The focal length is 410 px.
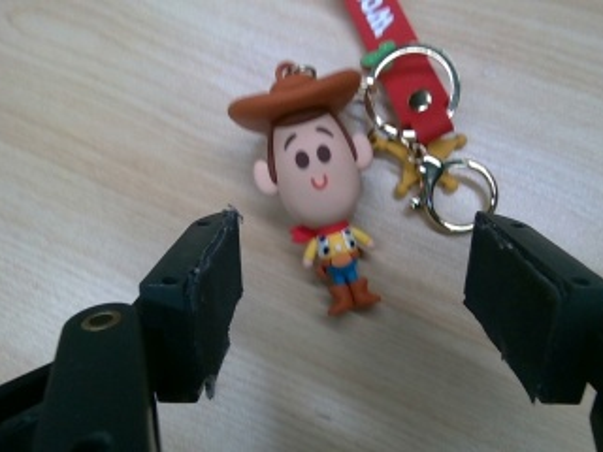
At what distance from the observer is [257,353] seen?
0.13 metres

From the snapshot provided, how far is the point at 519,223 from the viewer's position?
0.287 feet

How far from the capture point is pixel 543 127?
134 mm

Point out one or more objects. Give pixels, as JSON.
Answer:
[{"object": "little cowboy keyring", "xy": [319, 177]}]

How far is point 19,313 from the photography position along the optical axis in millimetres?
140

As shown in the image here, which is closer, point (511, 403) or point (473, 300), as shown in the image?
point (473, 300)

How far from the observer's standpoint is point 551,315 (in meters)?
0.07

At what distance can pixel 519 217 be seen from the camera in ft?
0.42

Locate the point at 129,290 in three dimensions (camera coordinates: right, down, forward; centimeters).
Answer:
(-5.6, 2.1, 13.7)

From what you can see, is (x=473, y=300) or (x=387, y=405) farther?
(x=387, y=405)

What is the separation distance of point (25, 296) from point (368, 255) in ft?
0.38

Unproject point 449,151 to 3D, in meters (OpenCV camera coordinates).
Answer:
(0.049, -0.024, 0.132)

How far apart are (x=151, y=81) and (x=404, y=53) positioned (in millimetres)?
90

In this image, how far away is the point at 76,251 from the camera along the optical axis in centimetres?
14.2

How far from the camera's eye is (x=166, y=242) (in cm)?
13.9

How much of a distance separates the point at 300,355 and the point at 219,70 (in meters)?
0.10

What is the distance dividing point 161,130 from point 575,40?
0.15m

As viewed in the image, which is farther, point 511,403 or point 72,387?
point 511,403
